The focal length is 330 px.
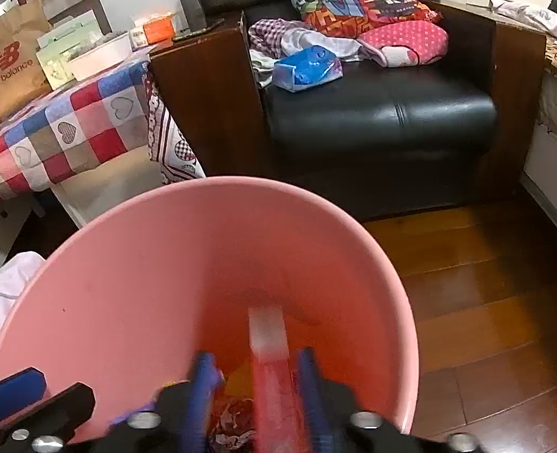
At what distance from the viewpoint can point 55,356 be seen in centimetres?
17.1

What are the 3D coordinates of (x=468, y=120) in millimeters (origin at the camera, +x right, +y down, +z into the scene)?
(434, -256, 638)

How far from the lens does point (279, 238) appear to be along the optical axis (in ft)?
0.678

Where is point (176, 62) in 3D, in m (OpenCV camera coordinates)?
(-0.183, -0.316, 0.547)

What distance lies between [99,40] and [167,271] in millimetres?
872

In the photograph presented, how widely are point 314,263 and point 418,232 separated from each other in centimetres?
70.9

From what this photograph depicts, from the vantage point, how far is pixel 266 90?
2.292ft

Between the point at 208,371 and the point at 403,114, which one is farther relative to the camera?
the point at 403,114

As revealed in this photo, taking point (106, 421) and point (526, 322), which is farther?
point (526, 322)

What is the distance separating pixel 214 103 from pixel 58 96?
43.4 centimetres

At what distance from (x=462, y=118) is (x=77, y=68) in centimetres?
97.6

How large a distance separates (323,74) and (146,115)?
1.287 ft

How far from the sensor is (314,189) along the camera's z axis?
749 millimetres

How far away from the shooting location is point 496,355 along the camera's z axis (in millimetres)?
541

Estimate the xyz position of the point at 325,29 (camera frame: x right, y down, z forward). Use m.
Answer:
(0.134, -0.537, 0.771)

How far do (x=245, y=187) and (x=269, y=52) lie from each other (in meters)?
0.710

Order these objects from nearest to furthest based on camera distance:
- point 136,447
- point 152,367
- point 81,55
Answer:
point 136,447, point 152,367, point 81,55

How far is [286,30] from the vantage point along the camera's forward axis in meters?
0.748

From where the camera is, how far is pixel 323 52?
66.0cm

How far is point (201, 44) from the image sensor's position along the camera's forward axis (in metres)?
0.531

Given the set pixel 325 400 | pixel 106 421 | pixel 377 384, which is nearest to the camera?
pixel 325 400

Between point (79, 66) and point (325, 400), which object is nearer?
point (325, 400)

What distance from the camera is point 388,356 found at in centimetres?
11.6
